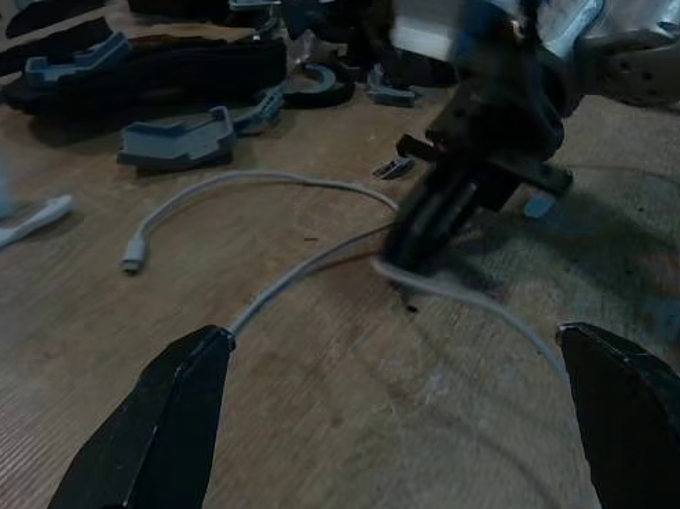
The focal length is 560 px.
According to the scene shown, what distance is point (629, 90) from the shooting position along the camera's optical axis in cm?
31.3

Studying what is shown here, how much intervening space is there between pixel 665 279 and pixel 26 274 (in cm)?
35.9

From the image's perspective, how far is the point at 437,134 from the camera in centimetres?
31.8

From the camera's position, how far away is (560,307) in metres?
0.289

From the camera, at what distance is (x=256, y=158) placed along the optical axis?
41.3 centimetres

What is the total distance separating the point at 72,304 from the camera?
0.301 meters

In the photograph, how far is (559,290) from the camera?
29.8 centimetres

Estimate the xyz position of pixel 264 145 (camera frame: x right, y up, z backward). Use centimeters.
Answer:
(-5.6, 8.3, -42.9)

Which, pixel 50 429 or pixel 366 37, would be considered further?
pixel 366 37

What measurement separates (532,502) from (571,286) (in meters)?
0.130

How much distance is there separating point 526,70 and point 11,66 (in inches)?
17.04

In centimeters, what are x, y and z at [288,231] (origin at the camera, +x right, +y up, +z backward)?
(-3.1, 1.4, -34.6)

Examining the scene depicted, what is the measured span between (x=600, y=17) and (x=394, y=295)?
0.194m

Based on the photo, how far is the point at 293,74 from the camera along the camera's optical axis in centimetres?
51.1

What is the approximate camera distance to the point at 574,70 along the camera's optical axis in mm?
317

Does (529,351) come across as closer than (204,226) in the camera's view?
Yes

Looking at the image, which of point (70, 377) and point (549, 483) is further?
point (70, 377)
